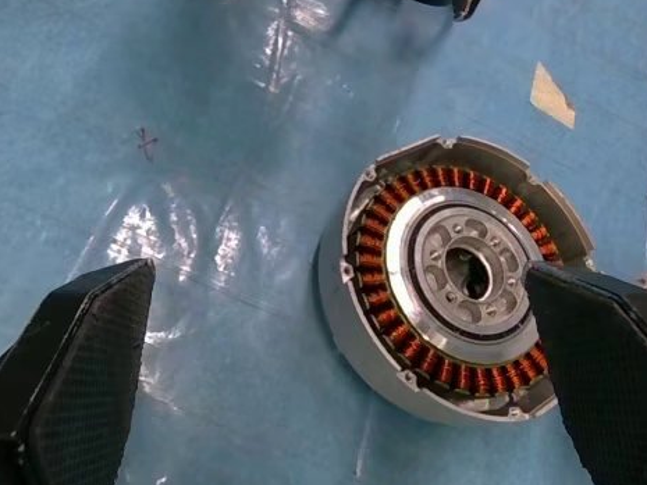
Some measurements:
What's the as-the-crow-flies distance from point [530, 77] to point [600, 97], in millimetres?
Close to 40 millimetres.
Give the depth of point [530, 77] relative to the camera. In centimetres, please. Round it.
27 centimetres or so.
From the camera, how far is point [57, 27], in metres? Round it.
The camera is 0.19 metres from point [57, 27].
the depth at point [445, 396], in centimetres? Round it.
Somewhere near 16 centimetres.
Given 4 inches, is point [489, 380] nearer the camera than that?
No
